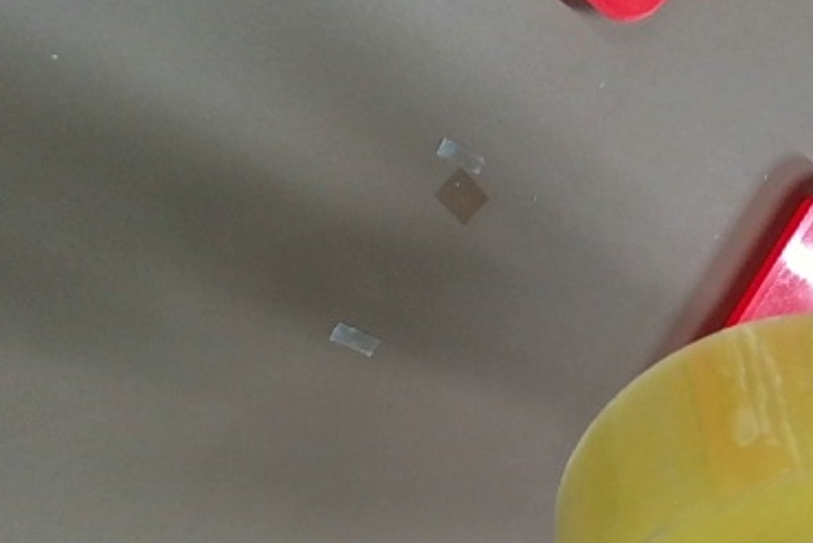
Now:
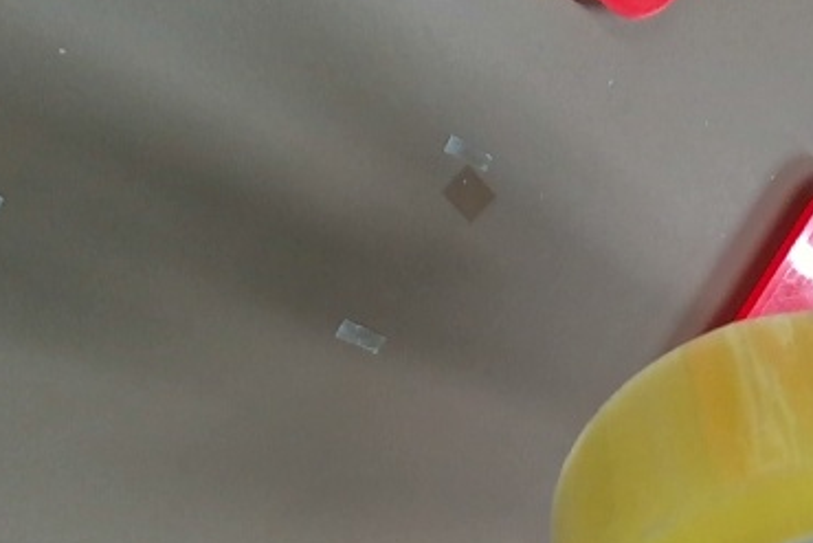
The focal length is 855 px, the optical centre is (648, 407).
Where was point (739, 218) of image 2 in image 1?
[732, 219]
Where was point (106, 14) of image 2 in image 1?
[99, 19]
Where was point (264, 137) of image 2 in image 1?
[257, 141]
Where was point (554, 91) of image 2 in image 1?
[546, 93]
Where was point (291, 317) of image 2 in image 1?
[285, 320]
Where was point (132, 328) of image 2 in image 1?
[127, 332]
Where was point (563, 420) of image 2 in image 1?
[558, 422]
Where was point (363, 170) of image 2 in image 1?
[356, 173]
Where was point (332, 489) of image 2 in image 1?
[328, 491]
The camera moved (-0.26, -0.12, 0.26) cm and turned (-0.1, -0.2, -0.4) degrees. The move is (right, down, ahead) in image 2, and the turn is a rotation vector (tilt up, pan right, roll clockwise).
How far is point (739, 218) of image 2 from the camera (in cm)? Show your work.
In image 1: (732, 219)
Lens distortion: small
Corrected for the turn = (732, 219) rotated by (0.1, 0.2, 0.4) degrees = (736, 218)
Disparity in x = 736 - 739 = -3 px, too small to triangulate
Depth by eye: about 68.5 cm
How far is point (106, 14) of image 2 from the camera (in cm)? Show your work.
In image 1: (99, 19)
Lens distortion: small
Corrected for the turn = (99, 19) rotated by (0.1, 0.2, 0.4) degrees = (105, 14)
Disparity in x = 105 - 106 = -1 px, too small to triangulate
Depth by eye: about 37.8 cm
